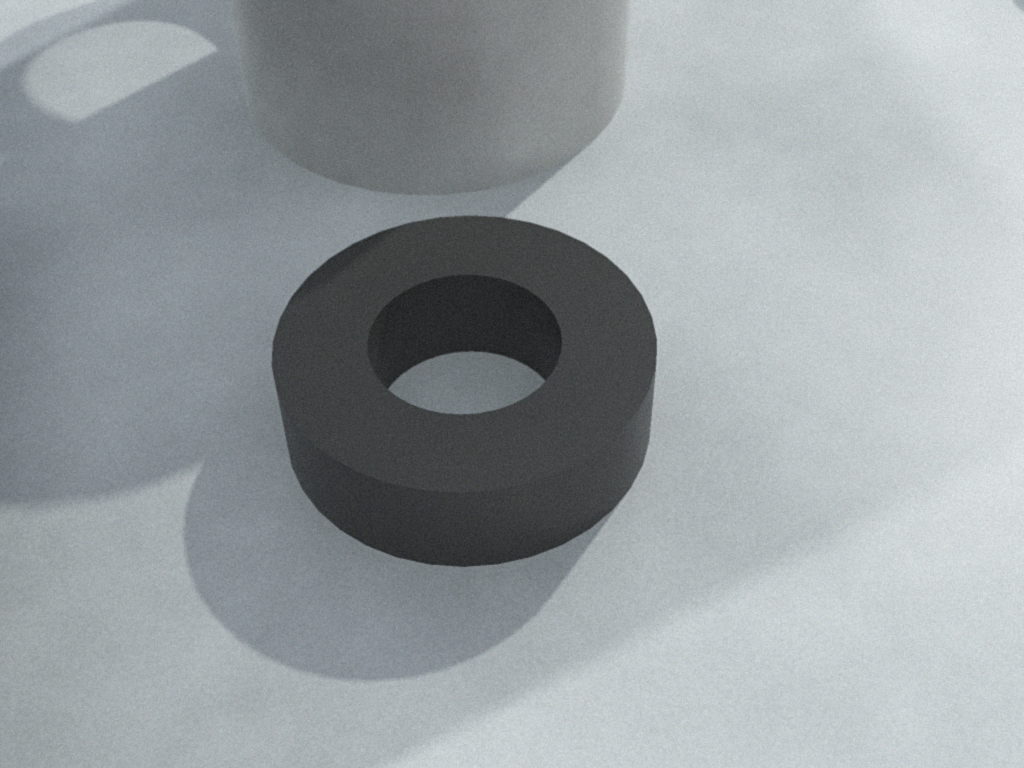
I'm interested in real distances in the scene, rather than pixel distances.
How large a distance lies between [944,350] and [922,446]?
24 mm

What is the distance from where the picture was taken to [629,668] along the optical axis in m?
0.21

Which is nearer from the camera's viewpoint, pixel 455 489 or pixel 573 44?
pixel 455 489

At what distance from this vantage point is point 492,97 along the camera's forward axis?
27.3 centimetres

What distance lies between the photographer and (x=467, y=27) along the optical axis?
0.26 meters

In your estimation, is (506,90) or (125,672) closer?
(125,672)

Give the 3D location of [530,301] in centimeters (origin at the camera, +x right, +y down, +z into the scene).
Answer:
(0.3, -1.4, 24.3)

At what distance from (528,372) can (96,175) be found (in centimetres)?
10.5

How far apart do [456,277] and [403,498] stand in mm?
47

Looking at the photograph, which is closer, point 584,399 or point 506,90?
point 584,399

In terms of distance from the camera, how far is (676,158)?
0.29 meters

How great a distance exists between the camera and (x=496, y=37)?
264mm

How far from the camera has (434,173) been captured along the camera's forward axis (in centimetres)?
28.4

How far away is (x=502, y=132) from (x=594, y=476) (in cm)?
8.8

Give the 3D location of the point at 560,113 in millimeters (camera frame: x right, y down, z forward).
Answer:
(10, -54, 285)

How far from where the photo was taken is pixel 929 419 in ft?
0.81

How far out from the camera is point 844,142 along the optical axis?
0.30 metres

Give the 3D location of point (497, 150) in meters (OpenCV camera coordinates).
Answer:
(-0.003, -0.046, 0.283)

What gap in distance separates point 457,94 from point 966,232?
103mm

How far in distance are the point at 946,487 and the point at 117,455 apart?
0.14 metres

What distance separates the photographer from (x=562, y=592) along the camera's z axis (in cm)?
22.2
